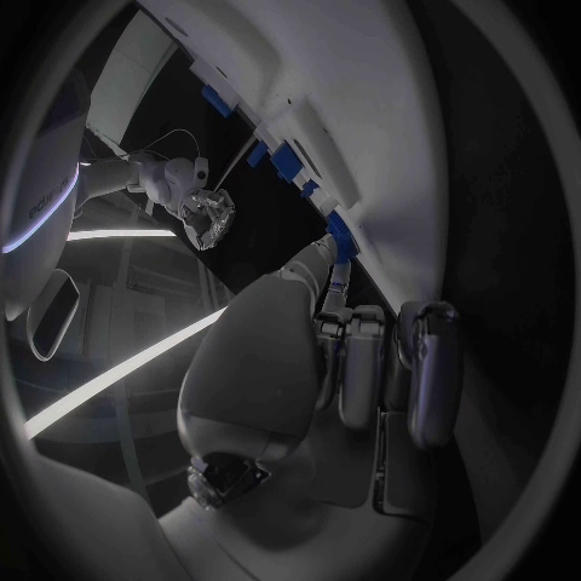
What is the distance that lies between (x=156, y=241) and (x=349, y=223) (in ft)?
11.300

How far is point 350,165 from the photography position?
0.064 m

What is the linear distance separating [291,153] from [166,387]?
113.88 inches

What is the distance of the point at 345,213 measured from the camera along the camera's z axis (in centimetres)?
14.4

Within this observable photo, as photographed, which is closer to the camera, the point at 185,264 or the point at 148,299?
the point at 148,299

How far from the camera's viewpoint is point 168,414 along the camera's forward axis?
5.649ft

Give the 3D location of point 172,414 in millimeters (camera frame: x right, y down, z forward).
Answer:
(-1754, 1435, 1765)

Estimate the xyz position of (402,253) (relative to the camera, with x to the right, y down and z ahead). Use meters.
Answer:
(0.058, -0.016, 0.073)

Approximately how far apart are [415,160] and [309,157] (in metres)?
0.069

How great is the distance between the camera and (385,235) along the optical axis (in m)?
0.082

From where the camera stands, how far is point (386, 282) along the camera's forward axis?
0.155m

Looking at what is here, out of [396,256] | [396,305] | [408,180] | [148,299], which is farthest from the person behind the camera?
[148,299]

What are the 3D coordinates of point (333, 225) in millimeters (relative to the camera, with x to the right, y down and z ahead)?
(50, -65, 188)

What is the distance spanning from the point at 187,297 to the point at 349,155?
3286 millimetres

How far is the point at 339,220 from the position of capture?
7.12 inches

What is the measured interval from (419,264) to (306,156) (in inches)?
3.06

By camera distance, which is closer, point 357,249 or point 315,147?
point 315,147

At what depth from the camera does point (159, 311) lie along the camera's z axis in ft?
6.819

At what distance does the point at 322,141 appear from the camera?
6.3 cm

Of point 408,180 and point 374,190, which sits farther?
point 374,190

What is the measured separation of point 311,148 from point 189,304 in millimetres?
3232

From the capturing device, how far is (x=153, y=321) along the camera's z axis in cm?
192.5

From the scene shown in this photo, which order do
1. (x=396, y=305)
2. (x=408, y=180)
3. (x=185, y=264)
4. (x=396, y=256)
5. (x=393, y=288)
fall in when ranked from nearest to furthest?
1. (x=408, y=180)
2. (x=396, y=256)
3. (x=393, y=288)
4. (x=396, y=305)
5. (x=185, y=264)
